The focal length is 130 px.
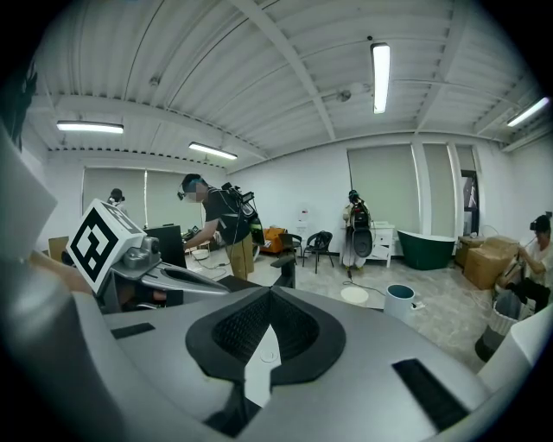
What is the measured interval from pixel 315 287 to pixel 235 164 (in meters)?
4.261

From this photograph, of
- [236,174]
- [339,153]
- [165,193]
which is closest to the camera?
[339,153]

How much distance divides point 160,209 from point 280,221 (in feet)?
11.412

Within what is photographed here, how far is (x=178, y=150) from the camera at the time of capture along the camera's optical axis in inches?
103.97

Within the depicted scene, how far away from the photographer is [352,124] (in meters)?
2.123

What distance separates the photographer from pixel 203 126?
1.911m

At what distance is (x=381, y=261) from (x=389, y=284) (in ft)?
3.171

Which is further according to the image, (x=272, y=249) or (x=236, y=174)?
(x=236, y=174)

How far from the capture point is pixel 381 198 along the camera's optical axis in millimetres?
2358

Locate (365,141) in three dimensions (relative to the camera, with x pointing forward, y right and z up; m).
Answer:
(2.328, 2.062, 1.824)

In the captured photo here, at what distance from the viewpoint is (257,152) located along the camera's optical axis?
3.198 meters

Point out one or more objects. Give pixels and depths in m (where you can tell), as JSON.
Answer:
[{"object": "cups", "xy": [398, 302]}, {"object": "faucet", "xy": [285, 269], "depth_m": 0.431}]

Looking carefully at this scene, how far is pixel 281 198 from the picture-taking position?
3.466 metres

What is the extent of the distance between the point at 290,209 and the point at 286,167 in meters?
1.132

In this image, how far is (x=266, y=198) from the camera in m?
3.699

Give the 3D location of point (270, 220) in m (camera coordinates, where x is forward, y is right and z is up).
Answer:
(3.662, -0.113, 0.026)

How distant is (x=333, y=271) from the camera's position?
213.8 cm

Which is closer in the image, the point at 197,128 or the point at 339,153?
the point at 197,128
